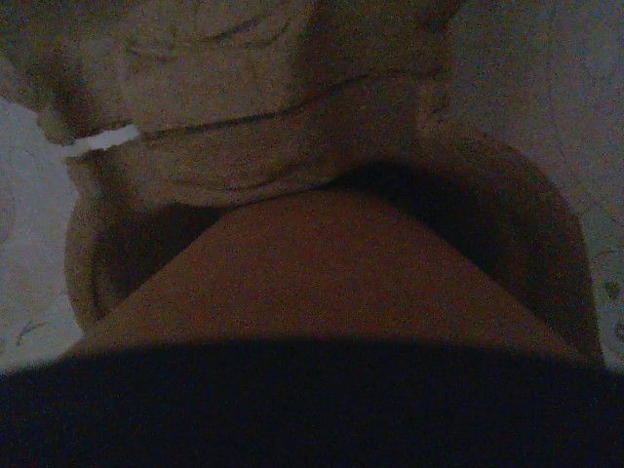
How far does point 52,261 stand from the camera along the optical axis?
0.419ft

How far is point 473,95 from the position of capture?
0.09m

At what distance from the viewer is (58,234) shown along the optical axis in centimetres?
12.3

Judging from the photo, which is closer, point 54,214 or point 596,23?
point 596,23

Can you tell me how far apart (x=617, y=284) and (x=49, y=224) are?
16.6 centimetres

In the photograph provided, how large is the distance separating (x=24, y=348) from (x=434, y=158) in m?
0.17

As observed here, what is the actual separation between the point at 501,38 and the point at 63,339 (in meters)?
0.17

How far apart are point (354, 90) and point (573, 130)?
5.1 cm

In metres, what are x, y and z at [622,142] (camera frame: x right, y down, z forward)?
(0.070, -0.020, 0.085)

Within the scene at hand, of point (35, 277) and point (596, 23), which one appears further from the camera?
point (35, 277)

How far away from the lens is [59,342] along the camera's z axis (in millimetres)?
141

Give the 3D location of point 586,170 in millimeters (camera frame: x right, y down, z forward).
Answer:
(64, -15, 88)

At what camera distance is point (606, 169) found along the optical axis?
0.09 metres

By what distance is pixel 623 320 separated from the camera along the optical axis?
10.2 centimetres

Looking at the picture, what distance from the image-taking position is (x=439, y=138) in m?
0.09

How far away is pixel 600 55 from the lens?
7.9 centimetres

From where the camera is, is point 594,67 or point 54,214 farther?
point 54,214

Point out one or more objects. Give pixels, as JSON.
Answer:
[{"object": "kraft-brown paper cup", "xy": [312, 274]}]
